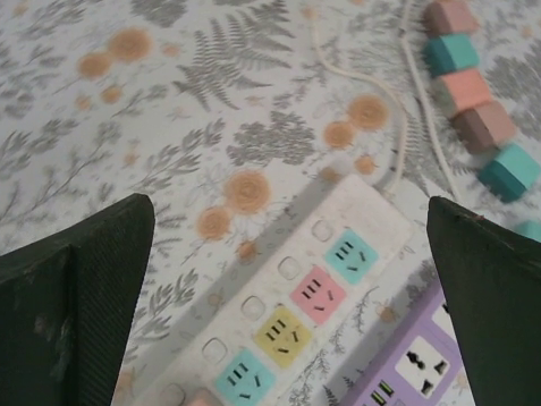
Suppose a hand presses on the camera-view left side of the purple strip at (x=408, y=386) and shoves it sideways; will the purple strip at (x=408, y=386) go away from the gripper or toward the gripper?
away from the gripper
Would a line sliding down from the top of the photo reach the purple strip at (x=408, y=386) before the white strip at (x=353, y=206)?
no
In the camera image, does the white strip at (x=353, y=206) fail to be on the gripper's right?
no
